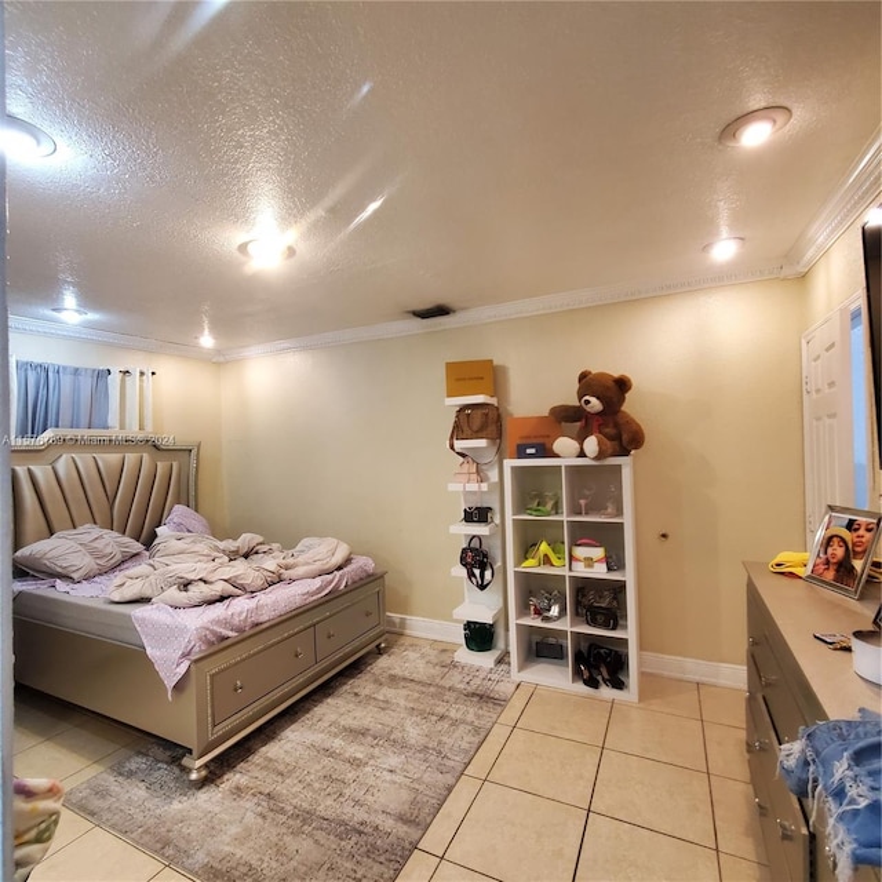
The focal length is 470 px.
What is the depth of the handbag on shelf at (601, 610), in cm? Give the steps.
Opposite edges: (598, 586), (598, 629)
True span parallel to the image plane ≈ 25.0 cm
Span in the image = 629 - 586 = 43 px
Depth = focal length × true span / span in the image = 470 × 25.0 / 43 = 273.3 cm
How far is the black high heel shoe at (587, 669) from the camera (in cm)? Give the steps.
Opposite edges: (577, 650), (594, 689)
True span parallel to the image plane ≈ 24.7 cm
Span in the image = √((594 - 577)² + (689 - 650)²) = 43 px
Depth = focal length × true span / span in the image = 470 × 24.7 / 43 = 270.0 cm
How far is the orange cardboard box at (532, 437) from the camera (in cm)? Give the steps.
Opposite edges: (504, 433), (562, 433)
True span parallel to the image plane ≈ 36.2 cm
Span in the image = 562 - 504 = 58 px
Depth = focal length × true span / span in the image = 470 × 36.2 / 58 = 293.3 cm
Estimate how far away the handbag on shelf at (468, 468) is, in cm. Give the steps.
Opposite edges: (453, 477), (483, 477)
True span parallel to the image plane ≈ 20.3 cm
Span in the image = 483 - 453 = 30 px
Depth = focal length × true span / span in the image = 470 × 20.3 / 30 = 318.0 cm
